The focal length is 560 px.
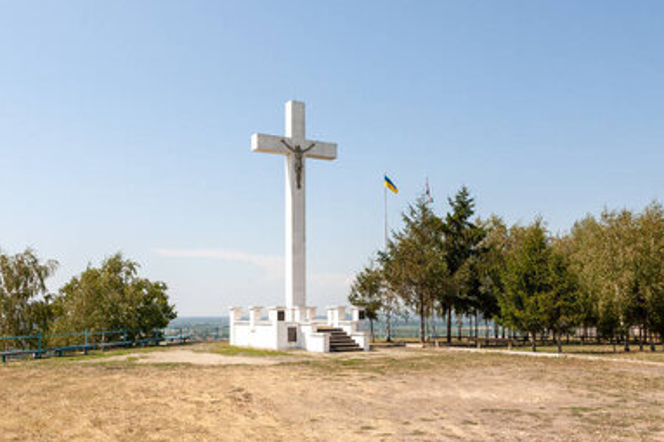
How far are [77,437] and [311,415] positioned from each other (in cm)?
444

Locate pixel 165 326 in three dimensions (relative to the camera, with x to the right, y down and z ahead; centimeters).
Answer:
(-1029, 657, 3373)

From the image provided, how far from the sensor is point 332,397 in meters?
13.3

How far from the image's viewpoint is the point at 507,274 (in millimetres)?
28315

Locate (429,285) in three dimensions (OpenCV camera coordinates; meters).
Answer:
(5.37, 3.65, 31.61)

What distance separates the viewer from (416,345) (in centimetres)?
3099

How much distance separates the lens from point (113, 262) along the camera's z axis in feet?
110

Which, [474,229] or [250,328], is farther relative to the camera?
[474,229]

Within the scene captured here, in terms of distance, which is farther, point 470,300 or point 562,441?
point 470,300

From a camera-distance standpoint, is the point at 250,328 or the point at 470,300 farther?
the point at 470,300

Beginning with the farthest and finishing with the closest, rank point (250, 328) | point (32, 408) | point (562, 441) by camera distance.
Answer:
point (250, 328), point (32, 408), point (562, 441)

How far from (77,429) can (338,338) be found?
59.5 feet

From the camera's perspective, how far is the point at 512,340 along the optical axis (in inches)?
1644

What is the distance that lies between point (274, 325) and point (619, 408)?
642 inches

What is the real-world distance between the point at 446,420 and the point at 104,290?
26120mm

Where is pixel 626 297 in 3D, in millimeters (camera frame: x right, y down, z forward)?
(14307, 3799, 28180)

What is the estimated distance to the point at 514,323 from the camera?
28227mm

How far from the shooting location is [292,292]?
27470 millimetres

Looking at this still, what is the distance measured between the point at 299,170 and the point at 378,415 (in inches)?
729

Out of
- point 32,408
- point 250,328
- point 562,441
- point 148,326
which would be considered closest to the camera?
point 562,441

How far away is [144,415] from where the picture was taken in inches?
424

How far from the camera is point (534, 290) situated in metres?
27.3

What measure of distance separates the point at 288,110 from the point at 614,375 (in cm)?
1883
